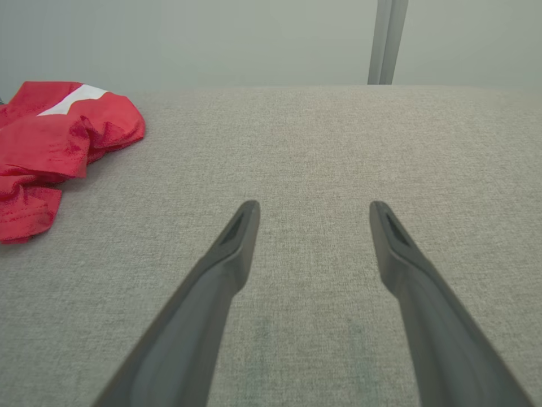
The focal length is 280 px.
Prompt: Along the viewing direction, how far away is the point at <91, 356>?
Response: 0.153 meters

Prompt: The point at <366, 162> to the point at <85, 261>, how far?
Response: 0.221 meters

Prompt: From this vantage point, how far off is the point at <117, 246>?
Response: 0.198 meters

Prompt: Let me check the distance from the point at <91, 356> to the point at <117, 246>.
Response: 0.069 meters

